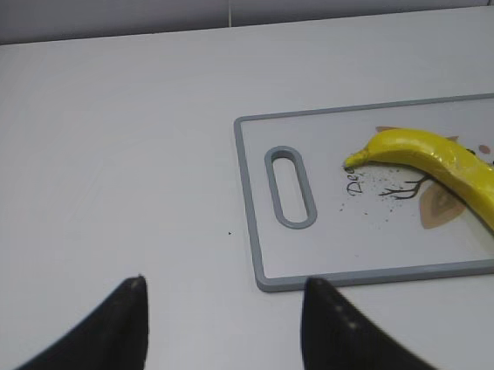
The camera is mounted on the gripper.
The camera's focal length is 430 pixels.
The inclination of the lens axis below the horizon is 49 deg.
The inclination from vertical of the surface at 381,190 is 89 deg.
